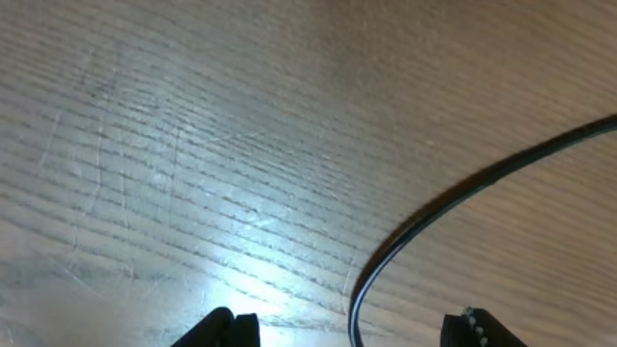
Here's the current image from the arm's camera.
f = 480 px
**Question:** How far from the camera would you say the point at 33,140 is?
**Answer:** around 197 millimeters

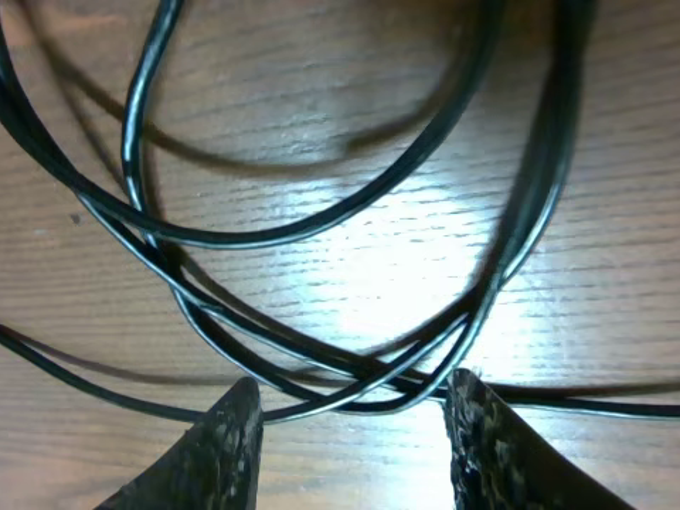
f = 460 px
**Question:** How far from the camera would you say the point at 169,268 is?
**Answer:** around 144 millimeters

